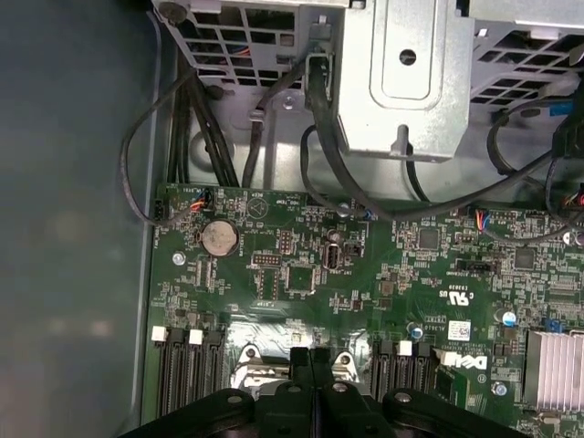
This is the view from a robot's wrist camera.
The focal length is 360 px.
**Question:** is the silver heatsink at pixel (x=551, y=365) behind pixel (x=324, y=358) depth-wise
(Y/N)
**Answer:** Y

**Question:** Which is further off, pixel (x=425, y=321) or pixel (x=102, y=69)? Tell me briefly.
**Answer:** That's pixel (x=425, y=321).

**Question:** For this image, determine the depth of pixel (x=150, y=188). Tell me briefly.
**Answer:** 20.7 centimeters, roughly.

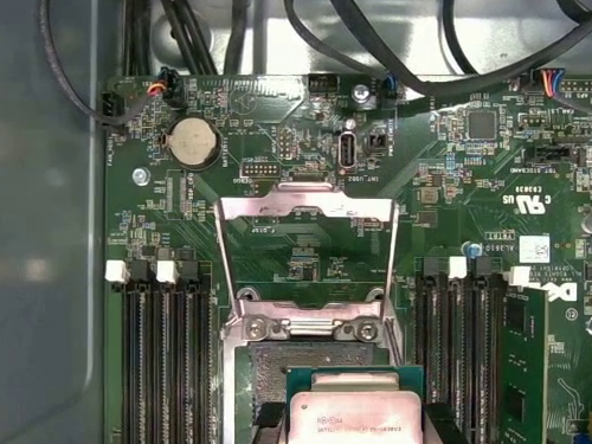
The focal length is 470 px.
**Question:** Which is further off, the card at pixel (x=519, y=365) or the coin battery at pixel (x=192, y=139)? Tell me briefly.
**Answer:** That's the coin battery.

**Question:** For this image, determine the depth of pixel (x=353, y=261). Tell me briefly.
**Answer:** 19.9 centimeters, roughly.

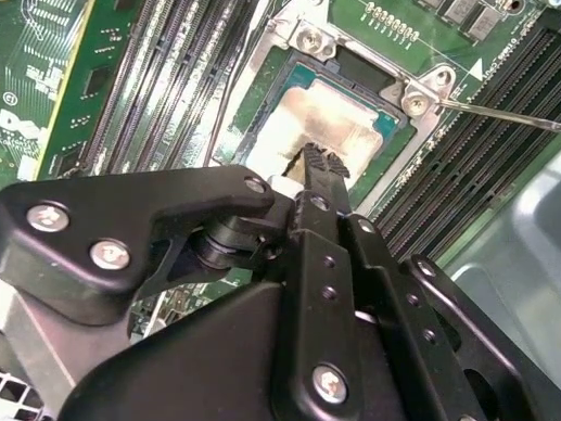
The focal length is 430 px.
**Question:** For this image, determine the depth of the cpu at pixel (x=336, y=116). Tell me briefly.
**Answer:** 15.6 centimeters, roughly.

